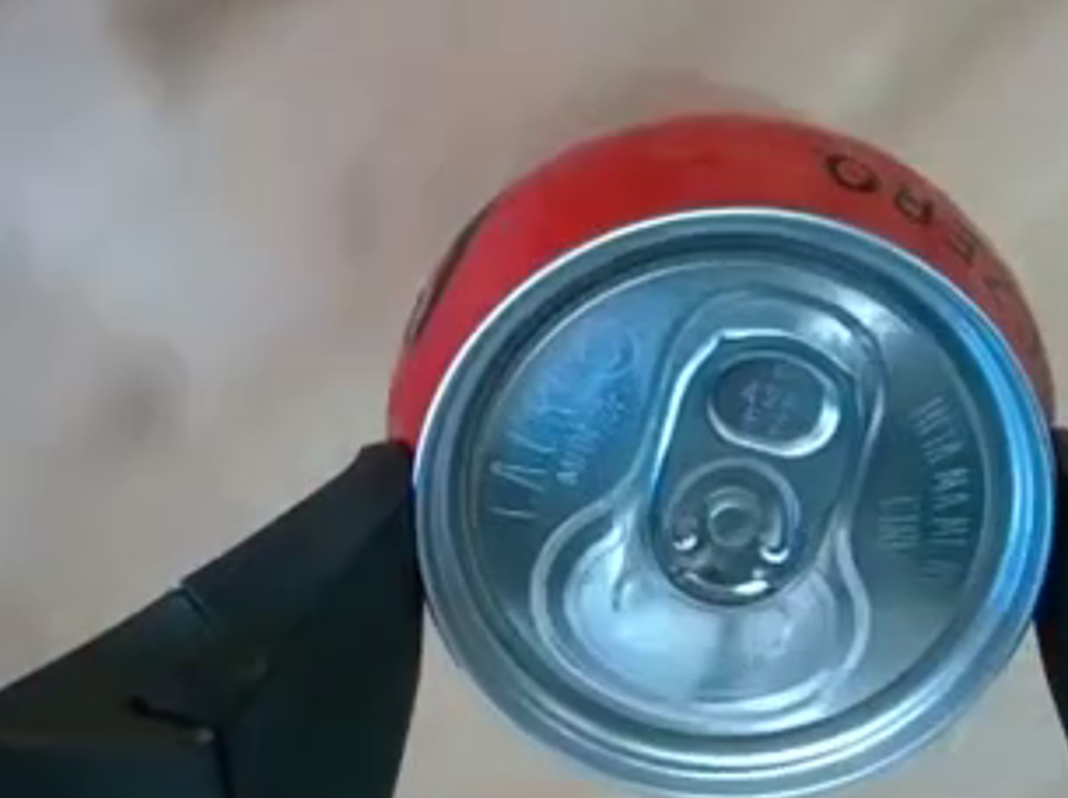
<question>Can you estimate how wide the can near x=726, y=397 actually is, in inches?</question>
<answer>2.1</answer>
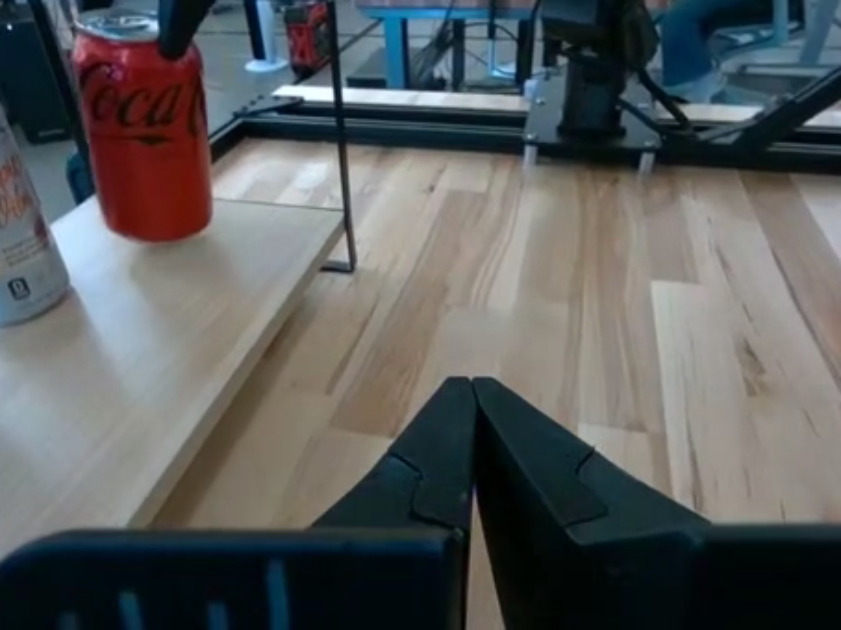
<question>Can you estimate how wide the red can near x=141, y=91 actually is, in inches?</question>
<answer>2.4</answer>
